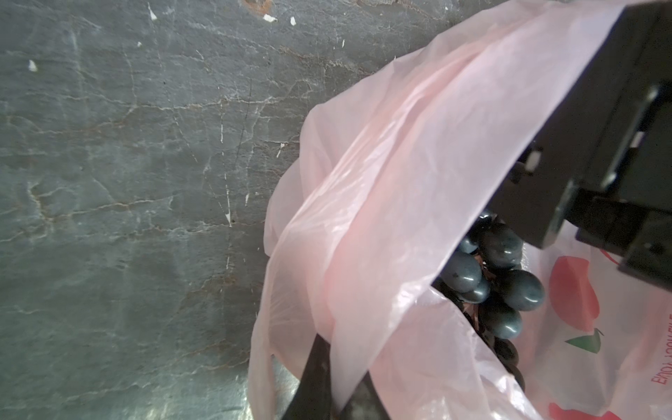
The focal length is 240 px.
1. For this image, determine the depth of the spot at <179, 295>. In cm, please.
~10.7cm.
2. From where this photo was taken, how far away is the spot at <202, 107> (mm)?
~122mm.
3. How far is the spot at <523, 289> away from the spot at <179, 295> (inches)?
~7.0in.
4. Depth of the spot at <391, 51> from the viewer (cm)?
~16.8cm.
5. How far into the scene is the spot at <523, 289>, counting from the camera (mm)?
~132mm.
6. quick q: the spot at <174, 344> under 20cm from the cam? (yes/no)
Yes.
